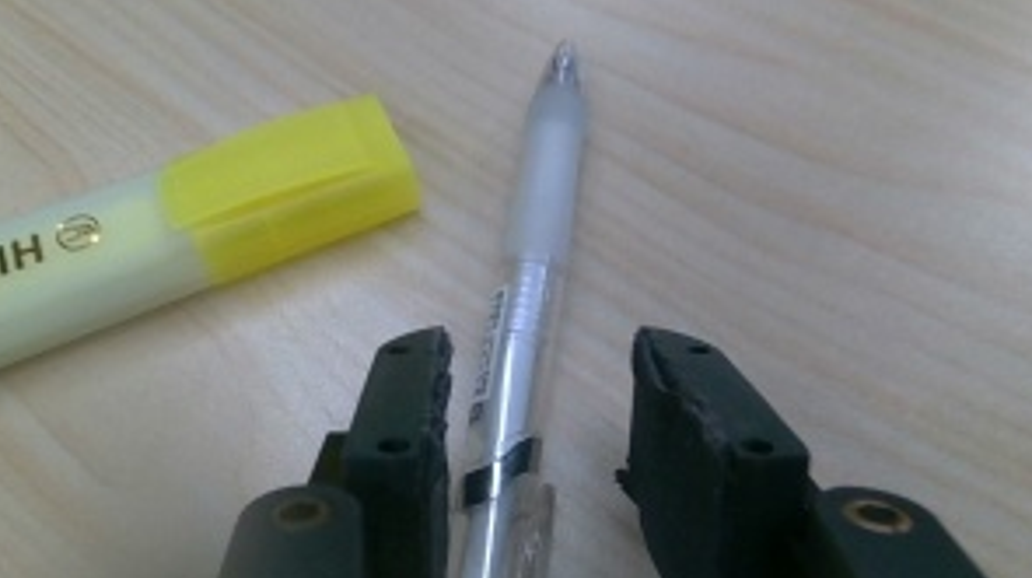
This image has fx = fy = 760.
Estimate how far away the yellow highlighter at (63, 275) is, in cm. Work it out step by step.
Real size ≈ 2.2 cm
Opposite edges: (41, 212), (84, 334)
Size in the image = √((84 - 41)² + (334 - 212)²) = 129 px
Distance = focal length · real size / size in the image = 760 · 2.2 / 129 = 13.0 cm
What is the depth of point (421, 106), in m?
0.156
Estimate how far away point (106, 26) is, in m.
0.170
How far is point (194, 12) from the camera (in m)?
0.171
